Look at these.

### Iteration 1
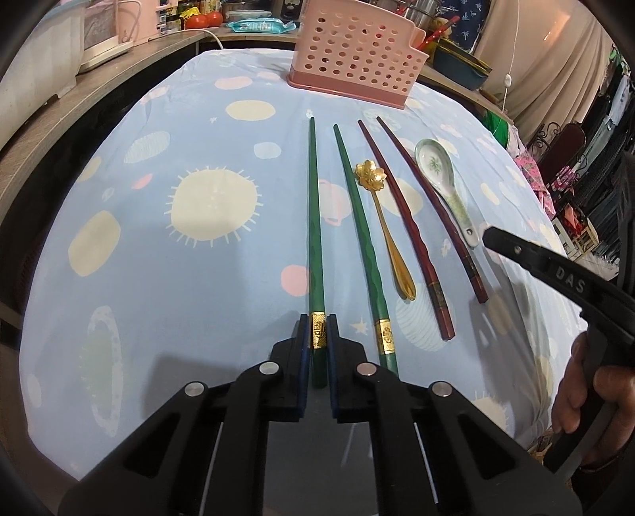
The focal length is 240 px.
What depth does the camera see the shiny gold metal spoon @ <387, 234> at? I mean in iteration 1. About 17.0 cm.
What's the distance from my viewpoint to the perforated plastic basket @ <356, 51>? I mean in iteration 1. About 23.0 cm.

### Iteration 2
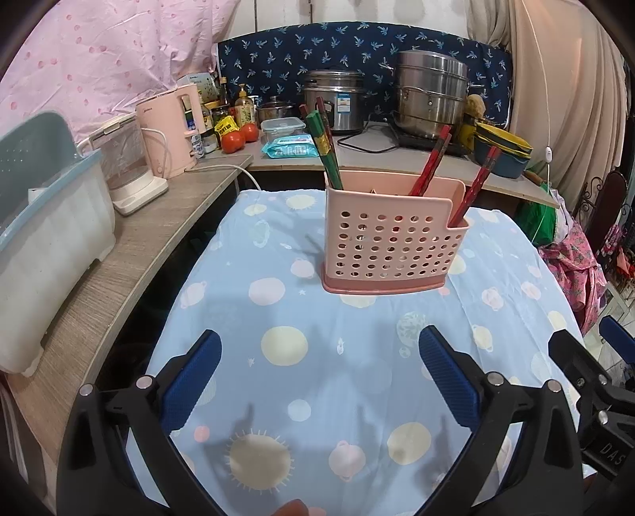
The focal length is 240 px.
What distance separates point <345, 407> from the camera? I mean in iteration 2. About 21.4 cm.
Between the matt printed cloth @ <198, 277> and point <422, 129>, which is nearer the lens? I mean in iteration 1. The matt printed cloth @ <198, 277>.

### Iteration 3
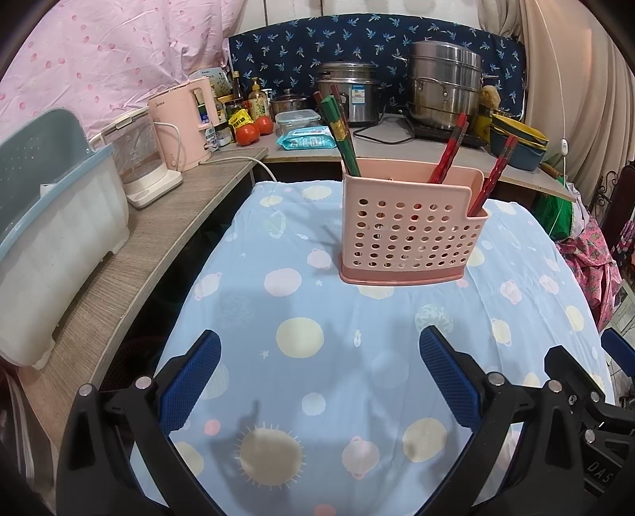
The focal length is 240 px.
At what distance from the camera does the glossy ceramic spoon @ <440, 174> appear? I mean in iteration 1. About 22.1 cm.
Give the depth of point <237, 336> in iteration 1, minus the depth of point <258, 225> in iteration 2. -32.1 cm.
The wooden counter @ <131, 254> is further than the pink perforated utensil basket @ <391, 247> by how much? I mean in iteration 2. About 4.5 cm.
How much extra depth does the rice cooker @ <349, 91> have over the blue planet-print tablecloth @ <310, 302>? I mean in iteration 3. About 41.7 cm.
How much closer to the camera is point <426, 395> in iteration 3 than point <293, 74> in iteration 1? 5.7 cm.
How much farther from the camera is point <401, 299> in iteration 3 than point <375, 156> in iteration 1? 7.8 cm.
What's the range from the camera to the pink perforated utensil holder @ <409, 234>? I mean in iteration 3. About 26.0 cm.
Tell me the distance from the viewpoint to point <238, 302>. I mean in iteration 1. About 12.4 cm.
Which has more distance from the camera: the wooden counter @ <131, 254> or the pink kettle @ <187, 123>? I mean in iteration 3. The pink kettle.
